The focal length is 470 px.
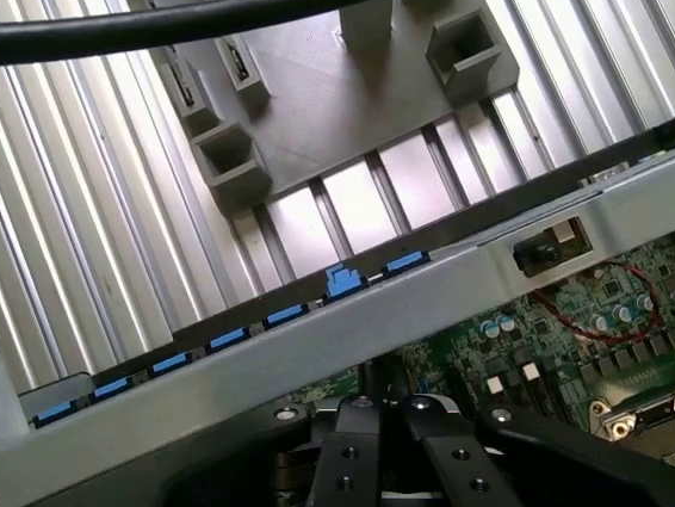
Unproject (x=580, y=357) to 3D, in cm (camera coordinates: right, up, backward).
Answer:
(13.8, -5.9, -26.4)

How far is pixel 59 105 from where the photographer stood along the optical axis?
31.5 cm

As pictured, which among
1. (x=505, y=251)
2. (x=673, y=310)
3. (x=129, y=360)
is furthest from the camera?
(x=129, y=360)

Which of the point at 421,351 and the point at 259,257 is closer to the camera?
the point at 421,351

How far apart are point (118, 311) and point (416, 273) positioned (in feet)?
0.810

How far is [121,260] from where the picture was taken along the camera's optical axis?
1.010ft

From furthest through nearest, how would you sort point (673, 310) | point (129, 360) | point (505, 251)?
point (129, 360) → point (673, 310) → point (505, 251)

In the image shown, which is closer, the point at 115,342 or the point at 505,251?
the point at 505,251

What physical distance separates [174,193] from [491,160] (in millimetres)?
205

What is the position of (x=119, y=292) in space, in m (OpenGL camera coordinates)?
(-0.142, -0.026, -0.307)

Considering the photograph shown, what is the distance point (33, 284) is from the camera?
311 mm

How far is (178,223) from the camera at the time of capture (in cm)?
30.6

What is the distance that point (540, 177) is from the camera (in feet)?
0.899

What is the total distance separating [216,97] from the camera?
30.0 cm

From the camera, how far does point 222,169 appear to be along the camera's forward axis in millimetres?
283

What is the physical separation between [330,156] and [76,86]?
0.180 metres

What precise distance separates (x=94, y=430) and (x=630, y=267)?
0.272m

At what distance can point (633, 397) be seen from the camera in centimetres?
26.1

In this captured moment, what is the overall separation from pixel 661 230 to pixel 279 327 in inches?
4.07

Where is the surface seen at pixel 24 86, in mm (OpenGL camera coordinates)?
(-213, 114, -317)

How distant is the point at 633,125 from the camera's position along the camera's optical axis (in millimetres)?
288

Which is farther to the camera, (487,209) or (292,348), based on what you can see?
(487,209)

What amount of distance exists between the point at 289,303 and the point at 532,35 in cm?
23.0
